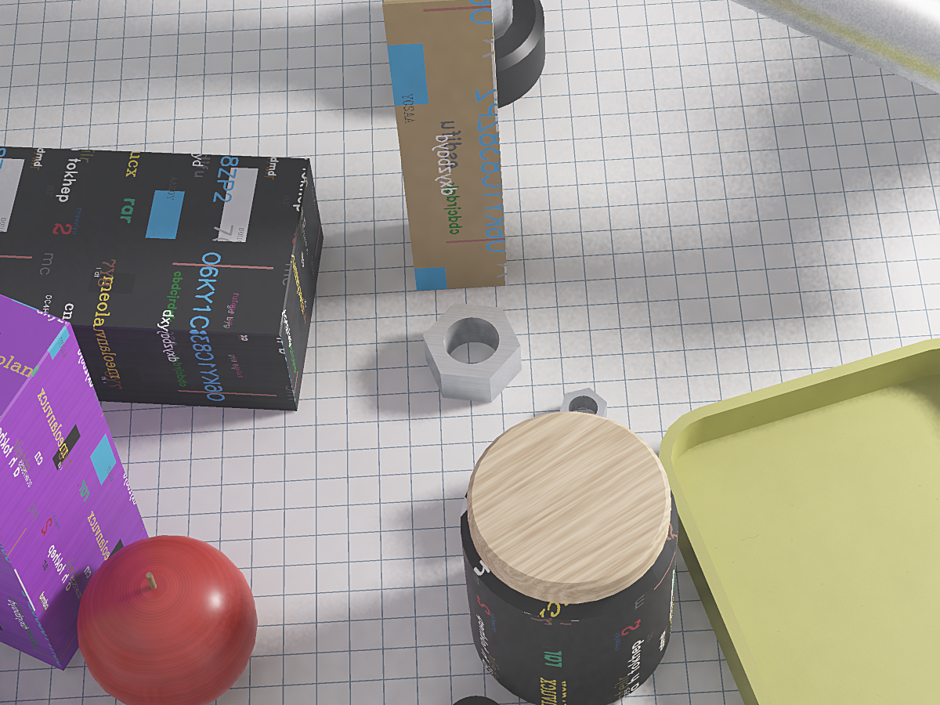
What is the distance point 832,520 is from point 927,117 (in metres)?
0.23

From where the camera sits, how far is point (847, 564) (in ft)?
3.00

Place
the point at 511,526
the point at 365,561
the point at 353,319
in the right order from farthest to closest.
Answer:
the point at 353,319
the point at 365,561
the point at 511,526

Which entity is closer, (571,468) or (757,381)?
(571,468)

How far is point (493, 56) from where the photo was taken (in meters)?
0.87

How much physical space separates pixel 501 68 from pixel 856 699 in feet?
1.15

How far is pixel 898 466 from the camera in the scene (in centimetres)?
93.9

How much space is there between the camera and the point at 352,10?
1.10m

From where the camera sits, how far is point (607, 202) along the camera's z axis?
3.374ft

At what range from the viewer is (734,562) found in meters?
0.92

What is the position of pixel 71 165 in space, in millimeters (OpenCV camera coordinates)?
(-181, -85, 976)

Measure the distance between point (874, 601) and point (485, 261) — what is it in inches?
9.23

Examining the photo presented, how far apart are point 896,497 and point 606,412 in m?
0.13

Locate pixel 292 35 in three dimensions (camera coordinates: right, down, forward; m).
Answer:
(-0.090, -0.162, 1.096)

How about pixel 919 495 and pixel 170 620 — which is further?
pixel 919 495

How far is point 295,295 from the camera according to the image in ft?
3.13

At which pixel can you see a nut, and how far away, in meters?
[467, 330], 0.980 meters

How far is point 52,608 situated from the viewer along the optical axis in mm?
874
